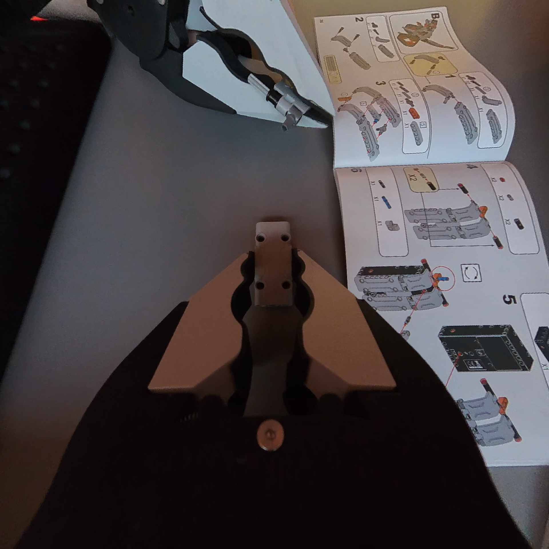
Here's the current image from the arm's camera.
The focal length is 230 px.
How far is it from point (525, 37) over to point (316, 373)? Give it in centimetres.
Around 34.7 centimetres.
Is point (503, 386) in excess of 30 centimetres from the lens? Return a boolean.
False
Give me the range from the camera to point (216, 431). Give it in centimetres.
Around 5.1 centimetres.
